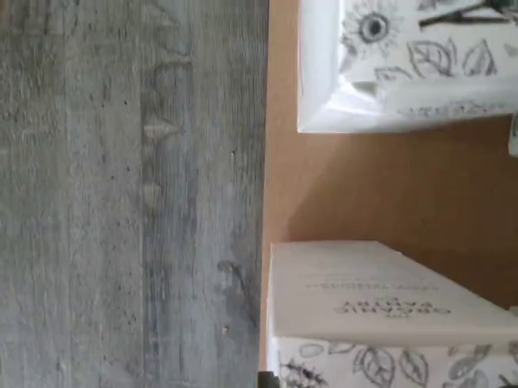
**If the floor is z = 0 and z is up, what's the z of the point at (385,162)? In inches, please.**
It's 2.9 inches up.

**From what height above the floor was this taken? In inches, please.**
The camera is at 14.6 inches.

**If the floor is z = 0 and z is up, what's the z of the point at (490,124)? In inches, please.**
It's 3.1 inches up.

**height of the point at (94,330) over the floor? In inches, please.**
It's 0.0 inches up.

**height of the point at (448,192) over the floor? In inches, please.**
It's 3.1 inches up.

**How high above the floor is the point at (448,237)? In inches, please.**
Its height is 3.1 inches.

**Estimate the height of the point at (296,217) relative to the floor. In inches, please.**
It's 2.8 inches up.

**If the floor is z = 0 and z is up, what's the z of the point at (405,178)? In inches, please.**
It's 3.0 inches up.

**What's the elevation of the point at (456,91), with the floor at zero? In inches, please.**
It's 10.0 inches up.

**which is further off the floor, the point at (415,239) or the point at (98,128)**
It's the point at (415,239).

